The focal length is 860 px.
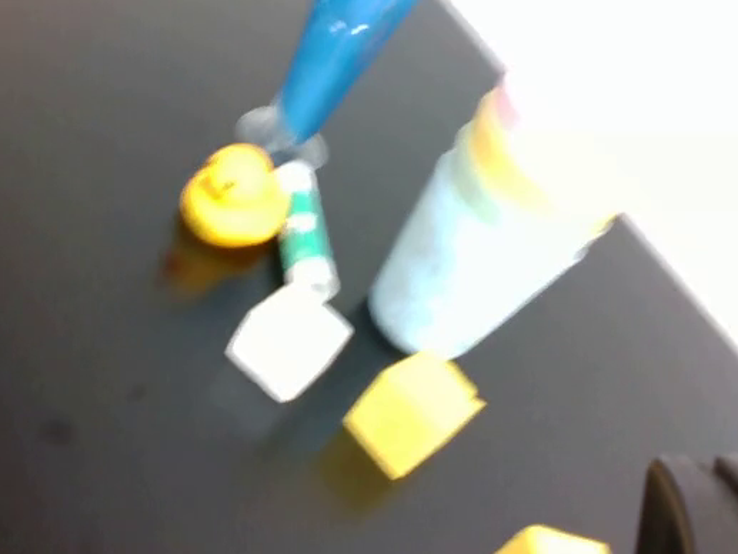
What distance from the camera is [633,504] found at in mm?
418

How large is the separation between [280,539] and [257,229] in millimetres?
141

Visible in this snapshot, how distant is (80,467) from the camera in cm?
28.3

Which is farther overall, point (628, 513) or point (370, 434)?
point (628, 513)

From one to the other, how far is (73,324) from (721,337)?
41.7 cm

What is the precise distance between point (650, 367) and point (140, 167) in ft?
1.01

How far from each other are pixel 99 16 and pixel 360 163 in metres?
0.16

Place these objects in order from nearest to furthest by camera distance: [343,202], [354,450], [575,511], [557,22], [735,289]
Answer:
[354,450], [575,511], [343,202], [735,289], [557,22]

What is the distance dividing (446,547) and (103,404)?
143 mm

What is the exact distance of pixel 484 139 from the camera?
1.095 feet

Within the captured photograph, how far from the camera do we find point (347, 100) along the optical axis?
0.53 meters

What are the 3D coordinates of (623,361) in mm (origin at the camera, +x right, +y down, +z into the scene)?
(145, 48, 496)

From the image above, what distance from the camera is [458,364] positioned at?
41.6 centimetres

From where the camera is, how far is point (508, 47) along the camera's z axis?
73.3 centimetres

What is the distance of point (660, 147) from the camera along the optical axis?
62.2 cm

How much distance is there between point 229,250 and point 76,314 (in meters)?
0.08

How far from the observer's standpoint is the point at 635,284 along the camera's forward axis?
56.0 centimetres

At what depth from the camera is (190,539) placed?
28.8cm

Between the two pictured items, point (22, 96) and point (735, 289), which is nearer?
point (22, 96)

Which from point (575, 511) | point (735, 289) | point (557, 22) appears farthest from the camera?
point (557, 22)

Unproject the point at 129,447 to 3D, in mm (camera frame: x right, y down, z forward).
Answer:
(-83, 59, 297)

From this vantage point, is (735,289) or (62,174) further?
(735,289)

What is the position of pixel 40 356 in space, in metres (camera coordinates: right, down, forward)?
(-0.116, 0.028, 0.306)
